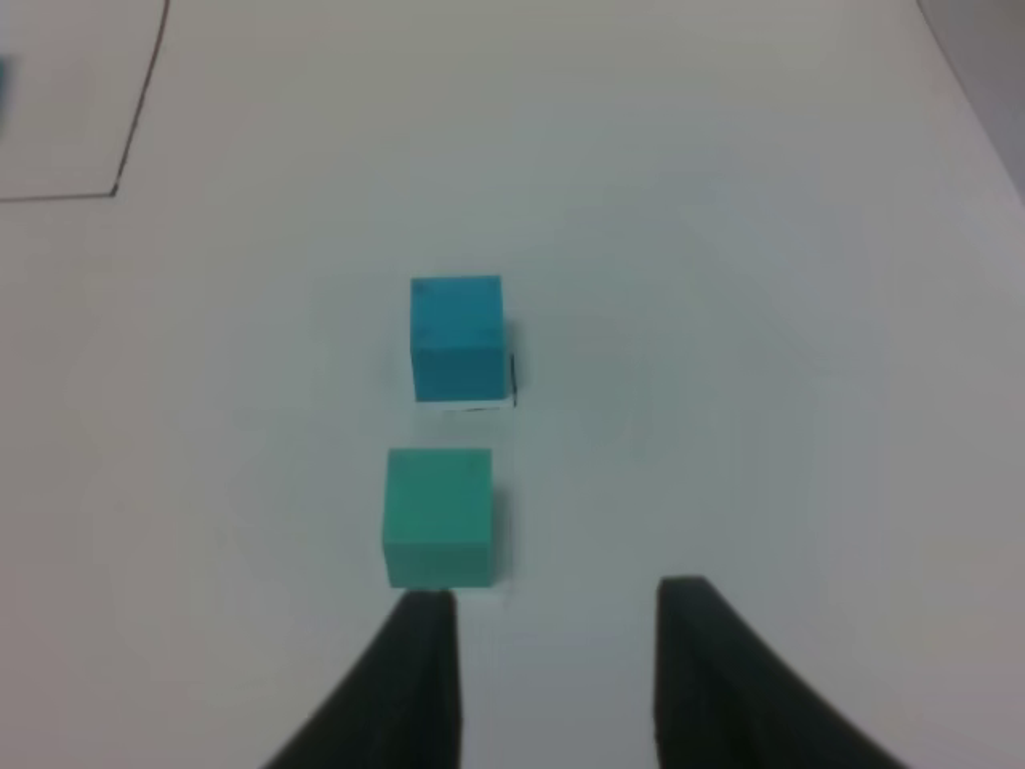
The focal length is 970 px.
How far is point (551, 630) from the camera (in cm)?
37.6
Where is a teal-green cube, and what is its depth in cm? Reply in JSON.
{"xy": [439, 521], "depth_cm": 36.1}
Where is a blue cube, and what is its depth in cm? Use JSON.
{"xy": [457, 324], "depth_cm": 41.5}
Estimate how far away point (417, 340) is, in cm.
41.0
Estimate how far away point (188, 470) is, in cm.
41.6
